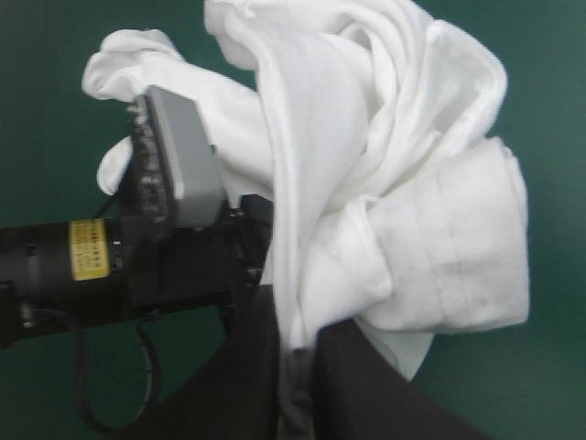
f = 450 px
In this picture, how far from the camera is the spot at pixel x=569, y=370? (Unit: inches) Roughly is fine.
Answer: 9 in
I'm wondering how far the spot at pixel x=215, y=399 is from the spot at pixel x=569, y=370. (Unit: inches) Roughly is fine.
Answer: 9 in
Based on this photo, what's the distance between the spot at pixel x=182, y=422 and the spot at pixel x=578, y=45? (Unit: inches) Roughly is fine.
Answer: 11 in
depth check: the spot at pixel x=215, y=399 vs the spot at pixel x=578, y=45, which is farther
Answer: The spot at pixel x=578, y=45
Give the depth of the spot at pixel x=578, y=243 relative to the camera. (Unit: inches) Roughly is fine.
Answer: 9 in
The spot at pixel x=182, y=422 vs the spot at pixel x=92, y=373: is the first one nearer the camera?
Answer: Yes
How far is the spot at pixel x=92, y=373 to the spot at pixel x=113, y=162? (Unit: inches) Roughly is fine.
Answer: 8 in
